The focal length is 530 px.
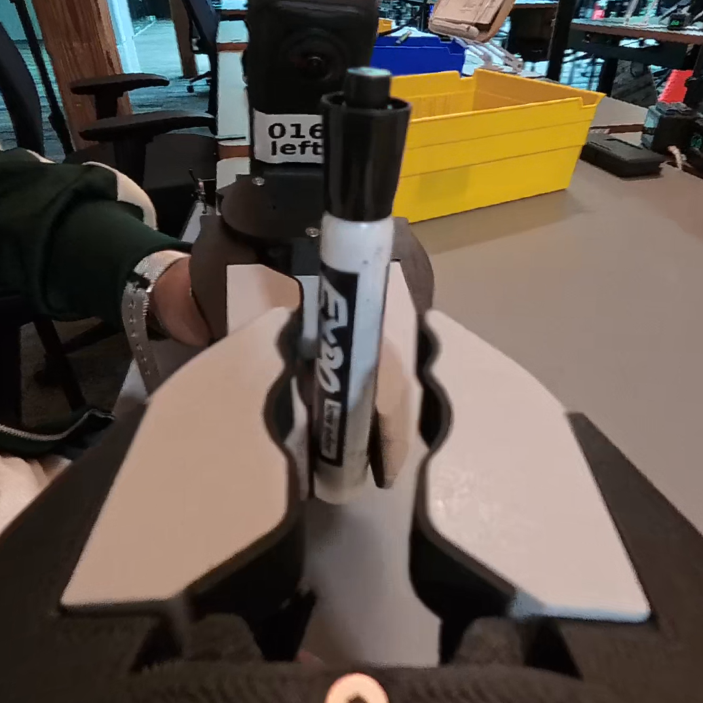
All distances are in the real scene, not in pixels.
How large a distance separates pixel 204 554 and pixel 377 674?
28 mm

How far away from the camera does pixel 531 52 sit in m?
4.367

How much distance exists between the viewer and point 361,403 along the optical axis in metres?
0.149

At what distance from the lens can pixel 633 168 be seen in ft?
2.076

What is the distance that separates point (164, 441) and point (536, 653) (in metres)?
0.062

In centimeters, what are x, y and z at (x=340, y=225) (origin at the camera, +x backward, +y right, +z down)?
(-11.8, -0.2, -2.8)

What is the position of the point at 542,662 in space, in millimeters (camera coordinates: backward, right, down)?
(-66, 24, 39)

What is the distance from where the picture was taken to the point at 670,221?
0.533 meters

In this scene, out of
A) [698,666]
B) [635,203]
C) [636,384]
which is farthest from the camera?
[635,203]

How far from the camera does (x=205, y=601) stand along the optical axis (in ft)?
0.215

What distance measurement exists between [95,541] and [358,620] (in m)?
0.163

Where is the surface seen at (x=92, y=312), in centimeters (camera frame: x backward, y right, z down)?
(-34.4, -16.7, -2.6)

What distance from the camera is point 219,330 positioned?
0.589 feet

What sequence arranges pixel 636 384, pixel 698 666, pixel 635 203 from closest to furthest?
1. pixel 698 666
2. pixel 636 384
3. pixel 635 203

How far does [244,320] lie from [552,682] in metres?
0.150

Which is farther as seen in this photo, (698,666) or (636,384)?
(636,384)

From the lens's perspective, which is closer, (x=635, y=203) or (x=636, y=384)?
(x=636, y=384)

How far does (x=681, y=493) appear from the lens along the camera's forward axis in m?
0.256

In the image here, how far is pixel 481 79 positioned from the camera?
686 mm

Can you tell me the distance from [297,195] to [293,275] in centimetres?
3.6

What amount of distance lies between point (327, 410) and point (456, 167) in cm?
42.6

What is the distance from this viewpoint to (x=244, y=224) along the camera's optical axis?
0.211m
